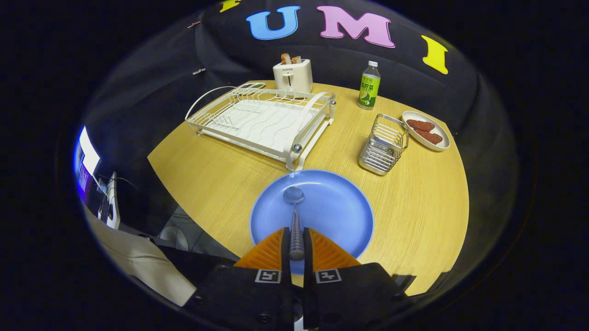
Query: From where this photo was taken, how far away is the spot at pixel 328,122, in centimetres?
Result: 39.4
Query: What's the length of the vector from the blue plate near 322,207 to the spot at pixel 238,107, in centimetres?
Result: 51.7
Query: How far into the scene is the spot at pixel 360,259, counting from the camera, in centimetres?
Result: 18.8
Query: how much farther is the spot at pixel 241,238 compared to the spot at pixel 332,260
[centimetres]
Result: 15.1
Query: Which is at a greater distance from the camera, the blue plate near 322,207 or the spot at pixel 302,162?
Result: spot at pixel 302,162
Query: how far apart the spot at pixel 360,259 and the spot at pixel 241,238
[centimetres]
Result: 21.1
